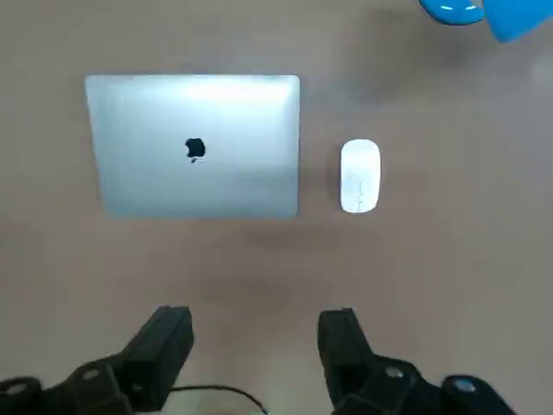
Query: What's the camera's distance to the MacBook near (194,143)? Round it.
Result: 49 centimeters
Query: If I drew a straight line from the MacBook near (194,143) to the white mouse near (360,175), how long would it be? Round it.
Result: 25 centimeters
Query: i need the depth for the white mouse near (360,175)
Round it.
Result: 50 centimeters
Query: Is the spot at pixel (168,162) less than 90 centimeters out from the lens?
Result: yes
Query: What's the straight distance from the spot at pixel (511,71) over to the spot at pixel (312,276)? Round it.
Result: 42 centimeters
